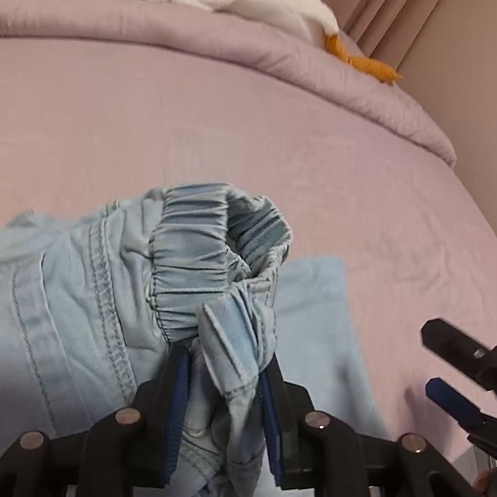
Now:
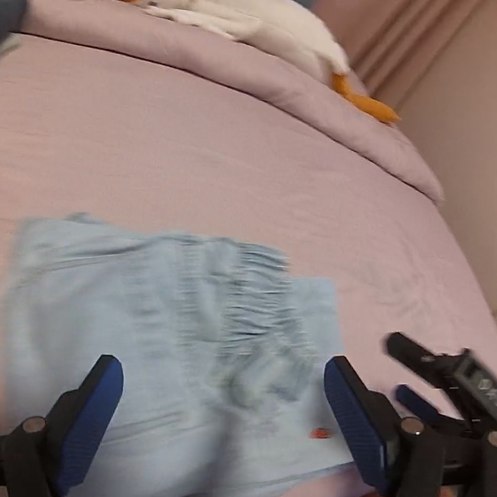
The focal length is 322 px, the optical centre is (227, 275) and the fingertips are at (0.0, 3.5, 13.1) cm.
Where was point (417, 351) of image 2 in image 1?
[467, 344]
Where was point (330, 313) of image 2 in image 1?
[338, 300]
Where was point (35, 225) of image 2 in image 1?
out of view
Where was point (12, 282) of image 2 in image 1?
out of view
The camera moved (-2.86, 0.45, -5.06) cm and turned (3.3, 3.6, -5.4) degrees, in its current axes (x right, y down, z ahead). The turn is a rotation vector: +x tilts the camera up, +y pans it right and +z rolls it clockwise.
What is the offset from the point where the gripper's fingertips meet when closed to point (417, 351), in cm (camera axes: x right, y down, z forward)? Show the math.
Same point in image 1: (467, 344)
Lens distortion: too large to triangulate
Estimated depth ~ 17.1 cm
Right of the camera ~ 11.8 cm
Down from the camera ~ 4.7 cm
Offset = (right, down, depth) - fingertips = (11.8, 4.7, 17.1) - (0.0, 3.5, 13.1) = (11.8, 1.2, 4.0) cm
Between the fingers? no
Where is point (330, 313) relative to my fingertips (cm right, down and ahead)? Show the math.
Same point in image 1: (338, 300)
Lens distortion: small
With the camera's turn undone = (338, 300) rotated by (-3.3, -3.6, 5.4) degrees = (313, 327)
Parallax in x = 313 - 330 = -17 px
Pixels from centre = 313 - 227 = 86 px
Depth = (focal length * move right - pixels from centre * move ahead) / parallax = (322 * (-2.86) - 86 * (-5.06)) / (-17) = (-920.92 - (-435.16)) / (-17) = -485.76 / (-17) = 28.6 cm
Right of the camera ~ 9.5 cm
Down from the camera ~ 3.4 cm
Offset = (right, down, depth) - fingertips = (9.5, 3.4, 28.6) - (0.0, 3.5, 13.1) = (9.5, -0.1, 15.5) cm
Between the fingers? no
